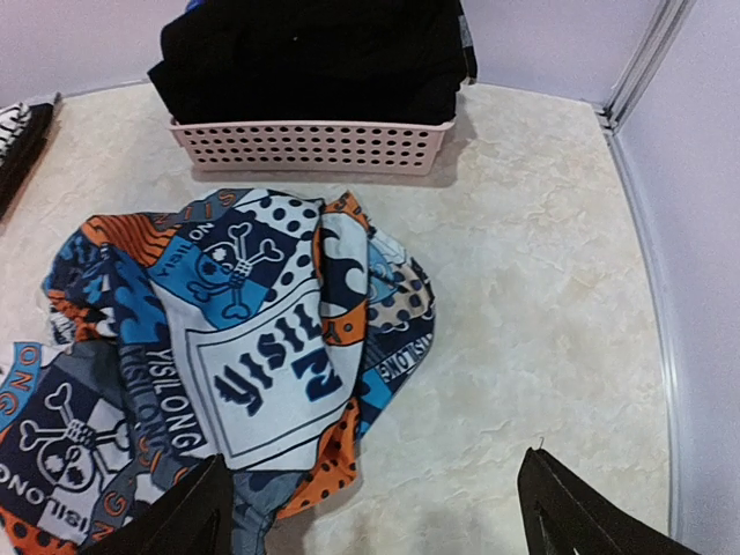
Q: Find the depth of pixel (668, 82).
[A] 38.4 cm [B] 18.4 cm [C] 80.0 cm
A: A
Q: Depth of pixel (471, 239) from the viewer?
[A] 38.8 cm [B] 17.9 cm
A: A
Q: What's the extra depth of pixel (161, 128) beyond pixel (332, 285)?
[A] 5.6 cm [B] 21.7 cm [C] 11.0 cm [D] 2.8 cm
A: C
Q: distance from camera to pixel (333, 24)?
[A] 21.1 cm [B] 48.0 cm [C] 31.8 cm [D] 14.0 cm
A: C
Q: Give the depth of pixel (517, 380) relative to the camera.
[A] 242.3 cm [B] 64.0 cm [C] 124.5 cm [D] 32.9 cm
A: D
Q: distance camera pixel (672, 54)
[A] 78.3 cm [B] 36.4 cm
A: B
